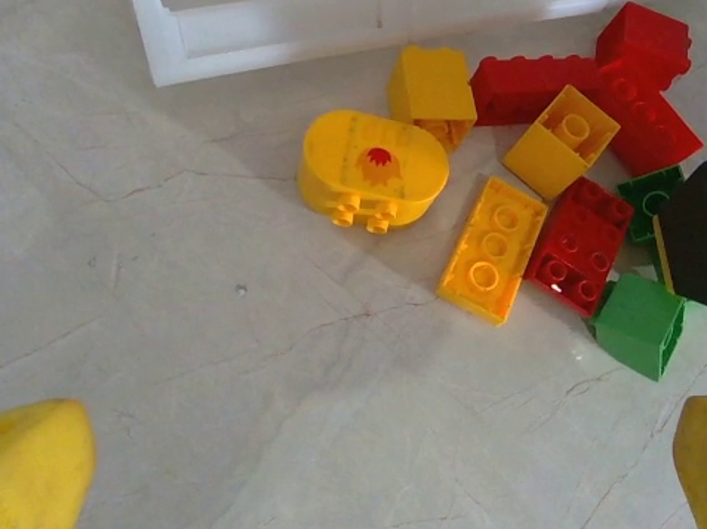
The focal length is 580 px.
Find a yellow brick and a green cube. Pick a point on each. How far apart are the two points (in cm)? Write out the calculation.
Yellow brick: at (480, 282), depth: about 25.8 cm
Green cube: at (639, 323), depth: about 24.9 cm
Difference across the image: about 6.9 cm
Depth difference = 25.8 - 24.9 = 0.9 cm
Distance = sqrt(difference across the image^2 + depth difference^2) = sqrt(6.9^2 + 0.9^2) = 7.0 cm
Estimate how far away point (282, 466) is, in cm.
22.1
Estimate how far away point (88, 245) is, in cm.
23.8
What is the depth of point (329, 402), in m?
0.234
